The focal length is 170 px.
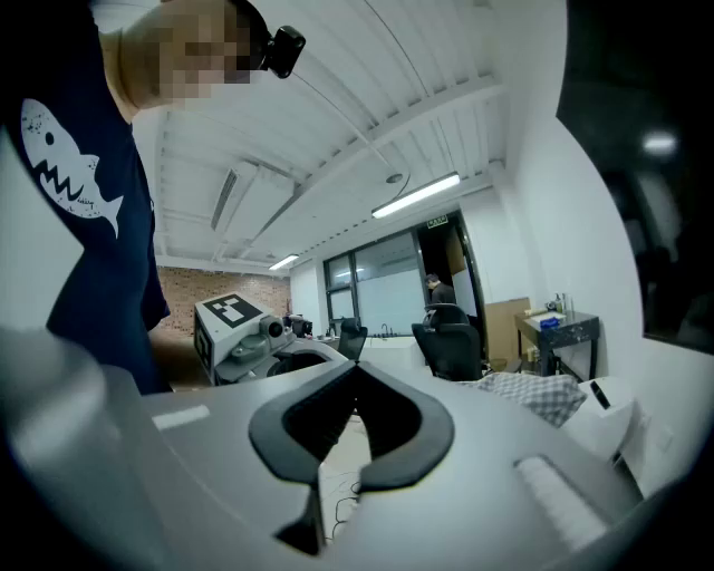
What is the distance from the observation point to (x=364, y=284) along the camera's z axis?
3.84 meters

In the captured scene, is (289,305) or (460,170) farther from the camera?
(289,305)

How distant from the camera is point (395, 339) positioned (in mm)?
2978

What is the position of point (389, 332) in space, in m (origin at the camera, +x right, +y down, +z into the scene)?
(0.646, 1.087, 3.297)

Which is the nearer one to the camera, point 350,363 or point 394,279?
point 350,363

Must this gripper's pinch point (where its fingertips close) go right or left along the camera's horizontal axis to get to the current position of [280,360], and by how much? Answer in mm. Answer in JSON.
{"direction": "left", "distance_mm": 79}

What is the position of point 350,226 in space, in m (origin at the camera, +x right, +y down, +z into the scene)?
(-0.153, -1.117, 3.483)

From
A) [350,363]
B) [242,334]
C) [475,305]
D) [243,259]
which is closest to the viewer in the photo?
[350,363]

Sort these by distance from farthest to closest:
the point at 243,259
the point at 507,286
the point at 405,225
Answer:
1. the point at 243,259
2. the point at 405,225
3. the point at 507,286

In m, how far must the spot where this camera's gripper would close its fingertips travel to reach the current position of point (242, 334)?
0.12

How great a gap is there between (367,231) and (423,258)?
1227 millimetres

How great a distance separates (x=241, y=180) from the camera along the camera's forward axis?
1.37m

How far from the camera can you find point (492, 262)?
2.04 meters

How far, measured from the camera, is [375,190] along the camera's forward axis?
94.09 inches

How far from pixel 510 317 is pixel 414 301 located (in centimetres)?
162.2

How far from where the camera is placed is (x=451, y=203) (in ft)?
8.11

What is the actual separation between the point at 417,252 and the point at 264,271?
4.04m

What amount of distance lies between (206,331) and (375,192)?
2.75 metres

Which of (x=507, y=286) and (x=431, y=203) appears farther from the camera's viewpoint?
(x=431, y=203)

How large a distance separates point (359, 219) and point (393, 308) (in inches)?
74.89

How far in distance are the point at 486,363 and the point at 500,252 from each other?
5.606 ft

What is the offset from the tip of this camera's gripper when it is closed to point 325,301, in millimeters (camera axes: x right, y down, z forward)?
(-863, 536, 4273)

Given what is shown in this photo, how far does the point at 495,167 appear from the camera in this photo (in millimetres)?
1755

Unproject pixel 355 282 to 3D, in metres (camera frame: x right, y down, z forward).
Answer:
(-0.065, 0.077, 3.974)

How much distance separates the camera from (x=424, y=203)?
266.3cm

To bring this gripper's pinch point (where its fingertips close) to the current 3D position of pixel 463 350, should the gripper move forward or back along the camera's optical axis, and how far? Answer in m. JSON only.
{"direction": "forward", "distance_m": 0.683}

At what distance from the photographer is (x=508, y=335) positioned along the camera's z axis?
1.78 meters
